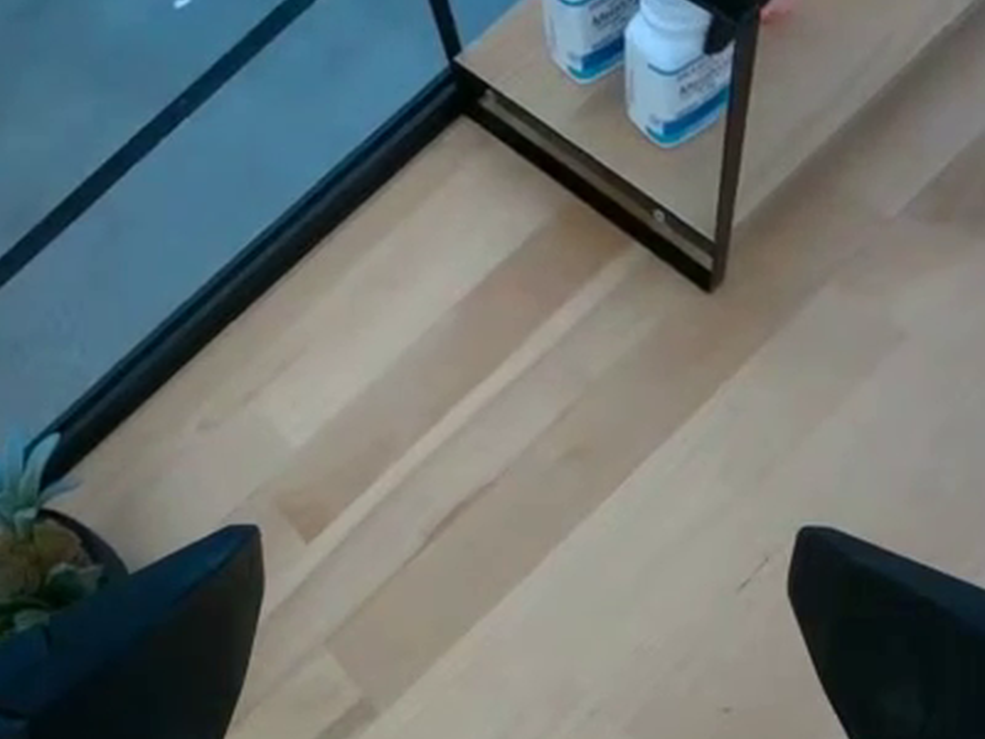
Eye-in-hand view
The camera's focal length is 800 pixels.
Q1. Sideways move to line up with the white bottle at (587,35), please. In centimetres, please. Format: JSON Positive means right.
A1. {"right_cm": 5.9}

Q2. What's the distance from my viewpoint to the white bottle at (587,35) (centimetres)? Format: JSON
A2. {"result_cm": 40.4}

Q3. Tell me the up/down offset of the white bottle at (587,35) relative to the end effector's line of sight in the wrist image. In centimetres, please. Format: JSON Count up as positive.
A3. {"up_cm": 11.0}

